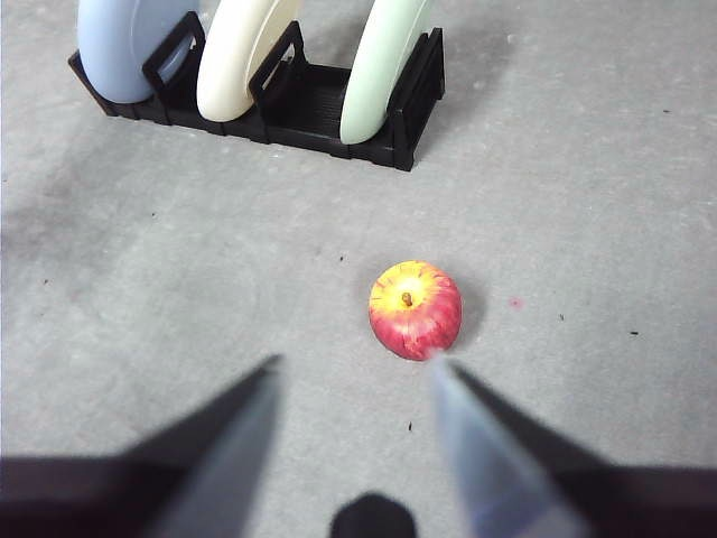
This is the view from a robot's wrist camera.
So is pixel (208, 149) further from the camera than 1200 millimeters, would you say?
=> nope
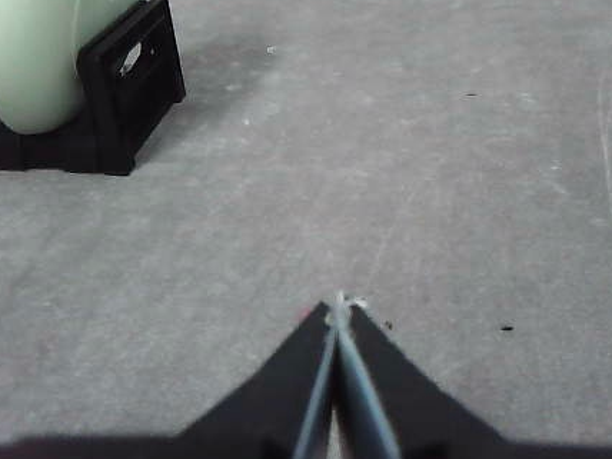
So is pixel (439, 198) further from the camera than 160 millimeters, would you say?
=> yep
